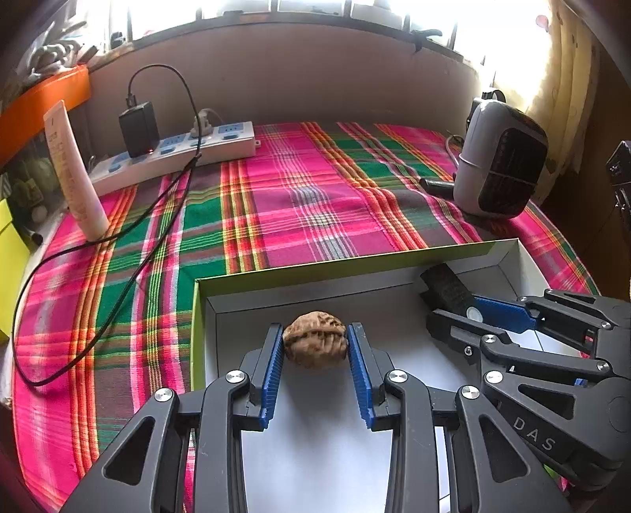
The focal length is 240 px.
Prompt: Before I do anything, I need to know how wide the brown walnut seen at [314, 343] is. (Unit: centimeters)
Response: The brown walnut seen at [314, 343]: about 2.8 cm.

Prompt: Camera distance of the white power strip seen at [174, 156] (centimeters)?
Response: Roughly 23.1 cm.

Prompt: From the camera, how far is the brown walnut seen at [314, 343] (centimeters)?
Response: Around 10.2 cm.

